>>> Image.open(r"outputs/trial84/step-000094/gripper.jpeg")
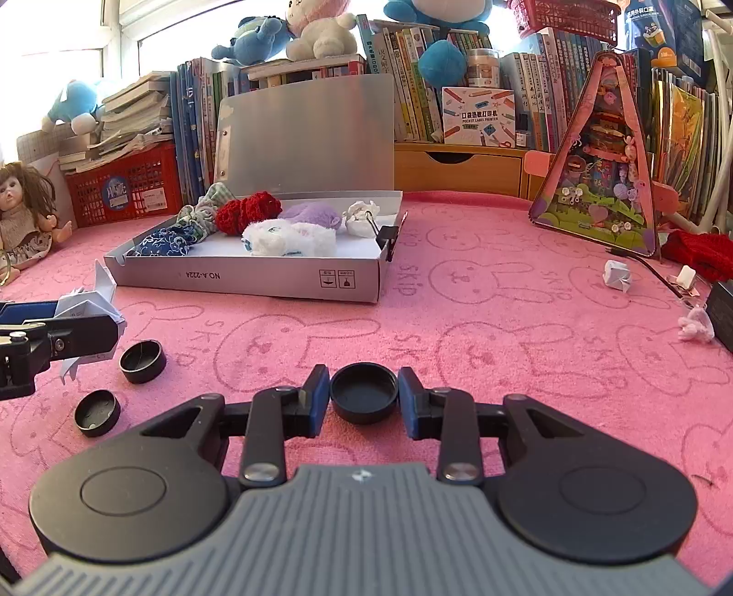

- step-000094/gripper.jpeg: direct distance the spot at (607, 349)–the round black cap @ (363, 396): 16.8 centimetres
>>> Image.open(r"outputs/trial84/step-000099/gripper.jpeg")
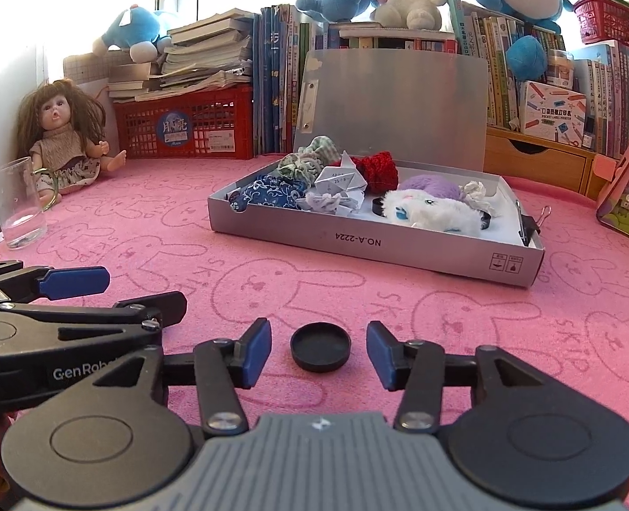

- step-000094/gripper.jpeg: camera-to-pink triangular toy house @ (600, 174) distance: 32.5 centimetres
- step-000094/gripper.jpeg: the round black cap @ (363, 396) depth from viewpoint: 14.6 centimetres
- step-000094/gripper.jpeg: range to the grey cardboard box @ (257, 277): 25.5 centimetres
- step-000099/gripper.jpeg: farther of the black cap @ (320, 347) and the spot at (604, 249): the spot at (604, 249)
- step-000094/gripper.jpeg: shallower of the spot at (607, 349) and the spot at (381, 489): the spot at (381, 489)
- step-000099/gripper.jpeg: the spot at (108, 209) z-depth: 37.4 centimetres
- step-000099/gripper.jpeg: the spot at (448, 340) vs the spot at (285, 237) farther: the spot at (285, 237)
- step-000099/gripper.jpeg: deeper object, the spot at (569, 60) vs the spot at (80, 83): the spot at (80, 83)
